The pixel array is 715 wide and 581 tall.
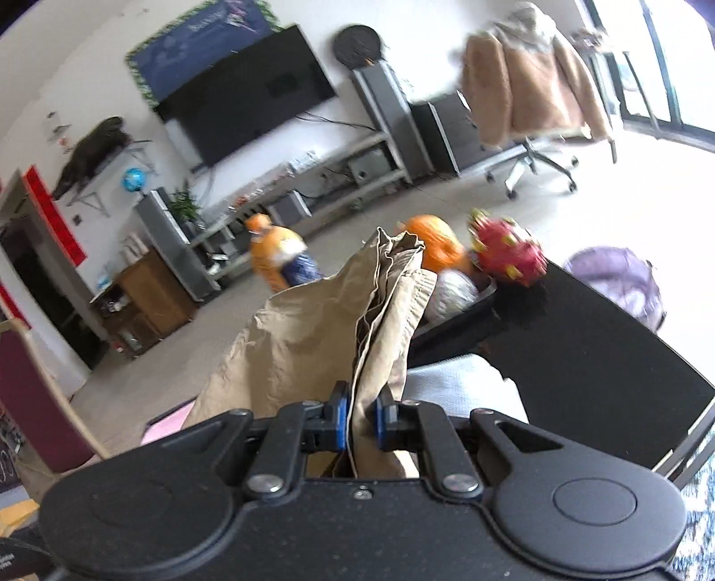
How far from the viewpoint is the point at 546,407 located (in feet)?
1.198

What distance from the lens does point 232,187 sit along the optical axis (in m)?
2.151

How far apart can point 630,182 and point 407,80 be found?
1.636 meters

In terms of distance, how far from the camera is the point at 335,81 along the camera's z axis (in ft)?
6.256

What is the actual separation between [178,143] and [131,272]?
98.4 centimetres

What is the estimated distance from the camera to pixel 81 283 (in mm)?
2203

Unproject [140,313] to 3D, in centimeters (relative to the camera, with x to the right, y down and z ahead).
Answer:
(-170.8, 3.9, 210.8)

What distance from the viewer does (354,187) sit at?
7.313ft

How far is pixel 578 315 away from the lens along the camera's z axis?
0.443 meters

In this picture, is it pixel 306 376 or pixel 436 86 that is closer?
pixel 306 376

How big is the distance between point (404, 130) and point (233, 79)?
48.82 inches

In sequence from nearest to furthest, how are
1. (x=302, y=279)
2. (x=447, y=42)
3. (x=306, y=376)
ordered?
1. (x=306, y=376)
2. (x=302, y=279)
3. (x=447, y=42)

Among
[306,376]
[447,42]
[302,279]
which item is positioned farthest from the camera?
[447,42]

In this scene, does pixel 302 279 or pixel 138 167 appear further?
pixel 138 167

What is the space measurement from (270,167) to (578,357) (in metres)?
2.278

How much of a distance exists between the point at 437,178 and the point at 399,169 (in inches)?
11.56

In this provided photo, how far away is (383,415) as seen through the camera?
0.100 meters

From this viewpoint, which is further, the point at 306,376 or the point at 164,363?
the point at 164,363

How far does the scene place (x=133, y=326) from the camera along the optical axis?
2.135m

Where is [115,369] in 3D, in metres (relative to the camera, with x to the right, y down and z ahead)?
(-2.258, 0.550, 2.347)

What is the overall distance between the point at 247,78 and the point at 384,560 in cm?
244.4

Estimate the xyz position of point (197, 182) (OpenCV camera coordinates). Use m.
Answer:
(-1.221, -0.923, 2.071)

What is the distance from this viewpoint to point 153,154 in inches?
73.32
